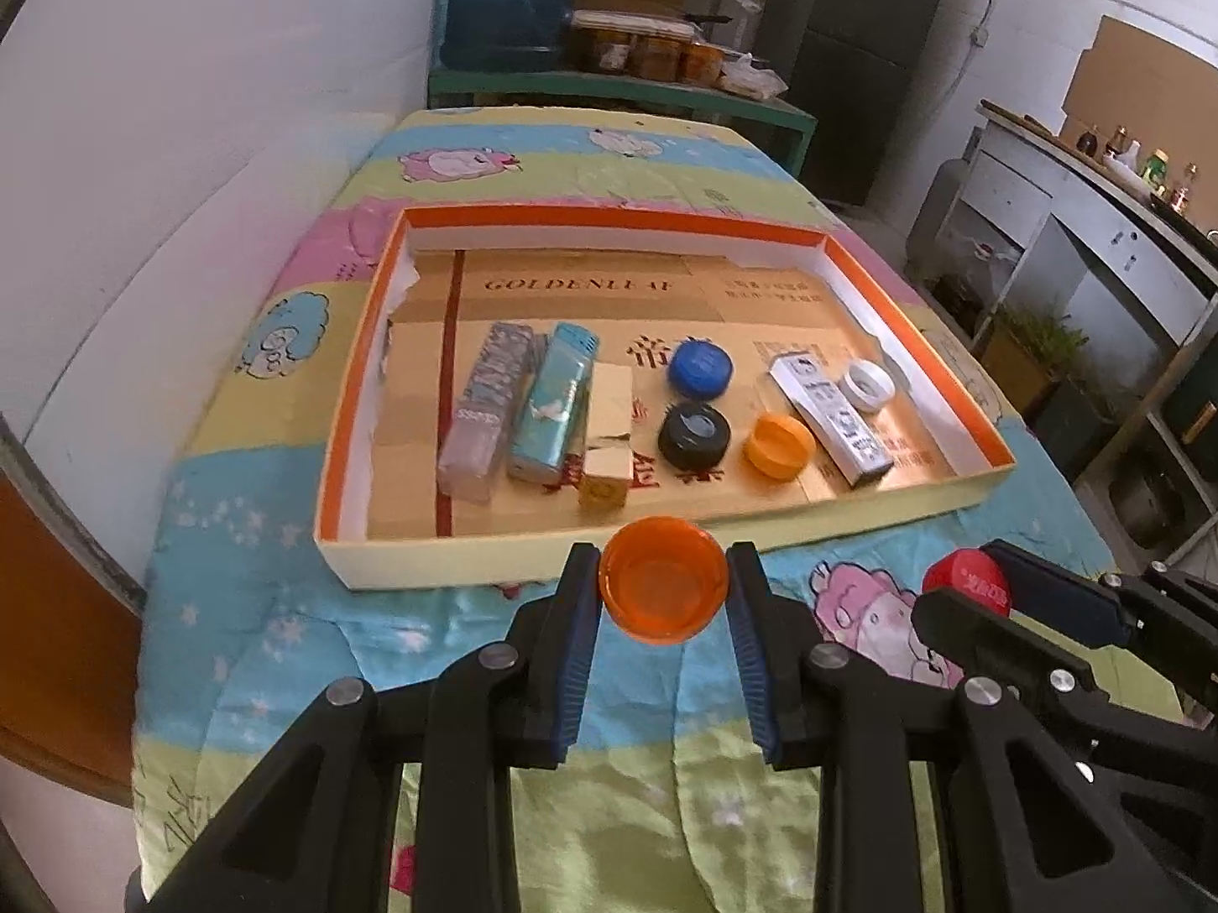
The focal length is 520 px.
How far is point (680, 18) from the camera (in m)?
0.87
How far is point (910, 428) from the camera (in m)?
0.27
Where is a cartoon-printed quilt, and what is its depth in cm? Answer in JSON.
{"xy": [664, 821], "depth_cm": 11.9}
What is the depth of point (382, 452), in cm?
18.4
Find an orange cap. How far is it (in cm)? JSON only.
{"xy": [664, 571], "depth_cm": 12.3}
